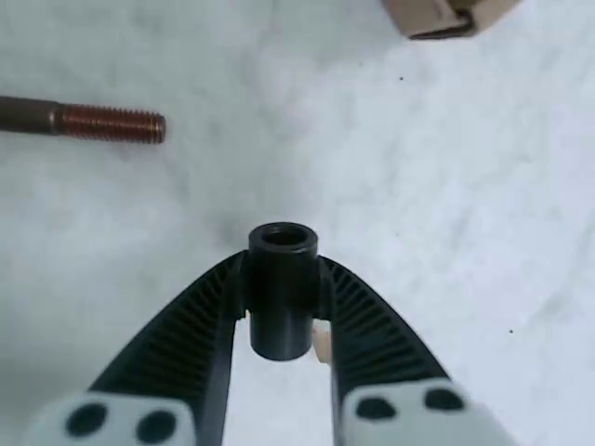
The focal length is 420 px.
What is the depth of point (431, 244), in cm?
16.0
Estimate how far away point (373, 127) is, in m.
0.146
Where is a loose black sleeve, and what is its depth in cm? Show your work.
Location: (282, 303)
Edges: (279, 222), (285, 360)
Size in pixels = sqrt((285 - 279)^2 + (360 - 222)^2) = 138 px
Actual size: about 4.3 cm
Depth = focal length * actual size / size in pixels = 420 * 4.3 / 138 = 13.1 cm
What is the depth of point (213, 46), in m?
0.136
